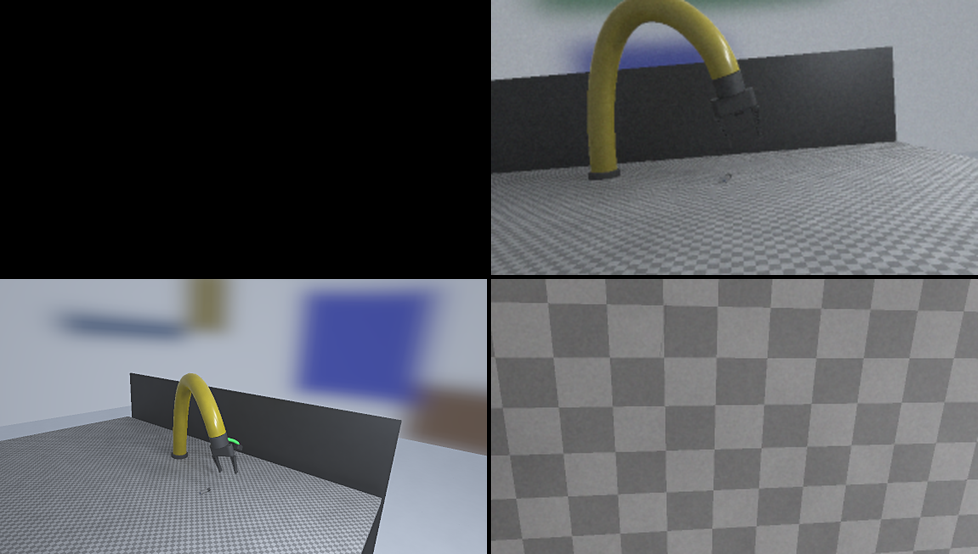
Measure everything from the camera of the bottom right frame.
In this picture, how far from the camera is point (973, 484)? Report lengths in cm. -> 19.6 cm
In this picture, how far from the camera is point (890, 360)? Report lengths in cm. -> 17.3 cm
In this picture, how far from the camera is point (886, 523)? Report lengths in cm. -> 19.7 cm
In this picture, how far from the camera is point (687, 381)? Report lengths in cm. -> 16.8 cm
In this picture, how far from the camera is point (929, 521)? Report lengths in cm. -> 19.9 cm
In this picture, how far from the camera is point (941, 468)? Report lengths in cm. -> 19.1 cm
